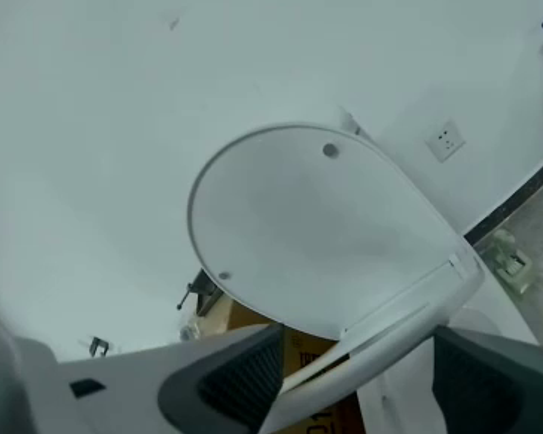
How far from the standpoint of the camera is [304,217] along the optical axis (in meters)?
0.305

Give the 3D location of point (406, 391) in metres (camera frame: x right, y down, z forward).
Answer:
(0.266, 0.399, 0.361)

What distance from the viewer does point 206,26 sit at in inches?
14.32

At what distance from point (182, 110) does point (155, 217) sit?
312 millimetres

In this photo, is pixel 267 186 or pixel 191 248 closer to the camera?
pixel 267 186

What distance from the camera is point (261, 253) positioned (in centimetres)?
35.5

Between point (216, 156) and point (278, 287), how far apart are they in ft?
0.773

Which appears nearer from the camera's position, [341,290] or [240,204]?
[240,204]

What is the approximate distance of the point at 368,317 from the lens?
1.341 ft

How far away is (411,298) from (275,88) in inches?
18.98

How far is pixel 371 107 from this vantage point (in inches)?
16.09

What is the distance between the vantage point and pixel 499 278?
1.374ft

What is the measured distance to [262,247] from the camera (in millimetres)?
347

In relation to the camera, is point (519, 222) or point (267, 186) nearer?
point (267, 186)

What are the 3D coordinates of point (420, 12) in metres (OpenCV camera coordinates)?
(0.246, -0.404, 0.274)

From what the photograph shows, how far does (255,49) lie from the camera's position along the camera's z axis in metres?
0.379

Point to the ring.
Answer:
(377,329)

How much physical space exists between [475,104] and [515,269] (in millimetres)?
470
